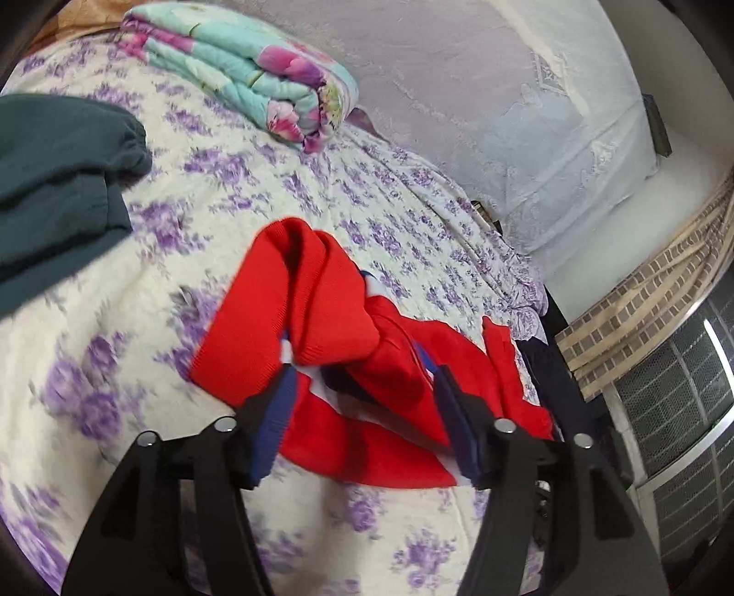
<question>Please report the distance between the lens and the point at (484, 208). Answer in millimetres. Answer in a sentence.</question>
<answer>The z-distance from the camera to the point at (484, 208) is 827 mm.</answer>
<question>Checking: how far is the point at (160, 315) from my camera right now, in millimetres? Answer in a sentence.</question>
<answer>The distance from the camera to the point at (160, 315) is 109 mm.</answer>
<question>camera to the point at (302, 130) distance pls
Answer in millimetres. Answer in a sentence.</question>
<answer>The point at (302, 130) lies at roughly 329 mm from the camera.</answer>
